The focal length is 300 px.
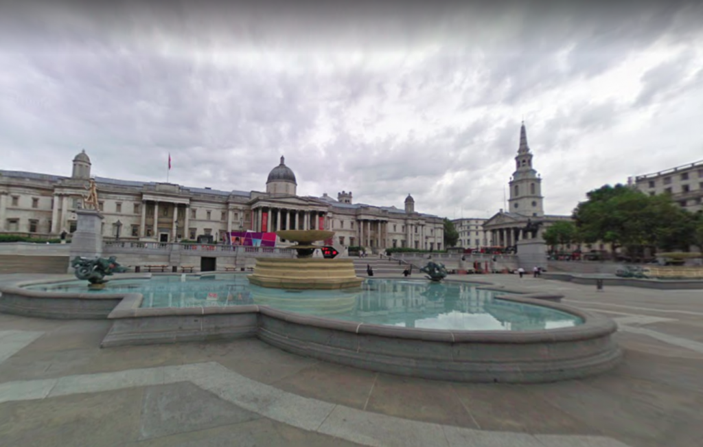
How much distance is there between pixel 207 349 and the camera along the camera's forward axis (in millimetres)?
5660

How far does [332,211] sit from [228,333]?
237ft

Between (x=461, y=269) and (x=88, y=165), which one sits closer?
(x=461, y=269)

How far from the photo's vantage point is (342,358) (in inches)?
195

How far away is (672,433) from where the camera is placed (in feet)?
10.3

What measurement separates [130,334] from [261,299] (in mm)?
3760

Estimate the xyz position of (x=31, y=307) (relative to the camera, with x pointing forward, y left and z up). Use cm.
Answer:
(812, 855, -226)

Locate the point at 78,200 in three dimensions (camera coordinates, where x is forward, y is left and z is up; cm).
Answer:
(5172, 4648, 398)

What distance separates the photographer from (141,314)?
5992mm

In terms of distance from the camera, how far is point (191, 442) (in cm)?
288

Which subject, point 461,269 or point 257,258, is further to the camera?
point 461,269

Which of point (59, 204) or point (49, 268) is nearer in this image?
point (49, 268)

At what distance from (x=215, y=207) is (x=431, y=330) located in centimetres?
6761

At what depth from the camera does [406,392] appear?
408 cm

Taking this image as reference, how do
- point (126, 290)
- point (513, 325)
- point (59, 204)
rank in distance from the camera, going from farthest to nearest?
point (59, 204) > point (126, 290) > point (513, 325)

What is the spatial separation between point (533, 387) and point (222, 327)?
5.65m

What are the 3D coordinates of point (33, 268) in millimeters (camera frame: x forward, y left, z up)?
(21547, 22529, -3215)

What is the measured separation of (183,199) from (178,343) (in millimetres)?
61728

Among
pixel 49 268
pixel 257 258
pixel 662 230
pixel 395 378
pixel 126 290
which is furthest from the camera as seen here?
pixel 662 230

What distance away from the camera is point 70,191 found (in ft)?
168

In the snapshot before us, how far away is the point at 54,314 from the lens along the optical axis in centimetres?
794

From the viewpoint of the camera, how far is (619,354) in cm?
542

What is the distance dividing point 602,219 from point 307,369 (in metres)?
56.1
